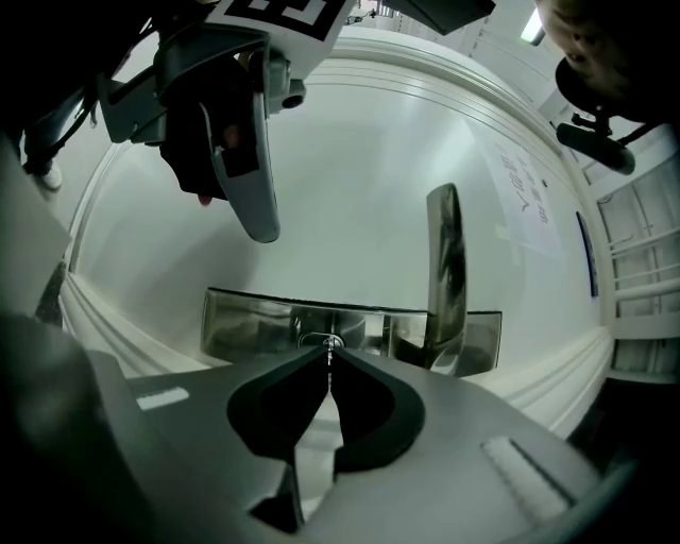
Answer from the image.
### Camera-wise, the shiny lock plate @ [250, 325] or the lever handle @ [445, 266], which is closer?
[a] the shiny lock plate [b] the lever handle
b

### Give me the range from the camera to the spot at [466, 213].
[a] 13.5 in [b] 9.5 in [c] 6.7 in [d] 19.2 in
c

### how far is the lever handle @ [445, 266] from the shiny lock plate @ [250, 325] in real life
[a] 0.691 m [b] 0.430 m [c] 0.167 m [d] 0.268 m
c

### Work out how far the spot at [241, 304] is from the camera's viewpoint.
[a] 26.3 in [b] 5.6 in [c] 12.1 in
b

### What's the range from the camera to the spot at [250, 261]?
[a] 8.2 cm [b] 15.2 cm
b

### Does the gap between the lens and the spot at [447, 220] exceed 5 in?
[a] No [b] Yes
a

